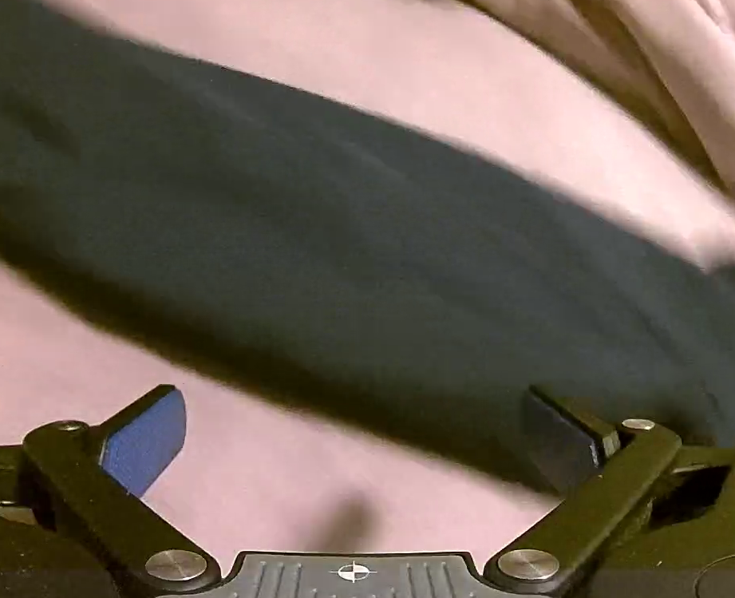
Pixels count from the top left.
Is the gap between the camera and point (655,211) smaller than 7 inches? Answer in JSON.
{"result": false}
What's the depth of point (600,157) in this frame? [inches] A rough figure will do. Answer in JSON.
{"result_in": 17}
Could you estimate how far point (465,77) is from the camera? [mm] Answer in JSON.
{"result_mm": 416}
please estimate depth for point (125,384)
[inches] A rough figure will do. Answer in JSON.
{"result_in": 7}
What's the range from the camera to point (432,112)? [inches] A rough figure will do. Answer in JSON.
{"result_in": 14}
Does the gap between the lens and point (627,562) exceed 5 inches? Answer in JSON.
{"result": false}
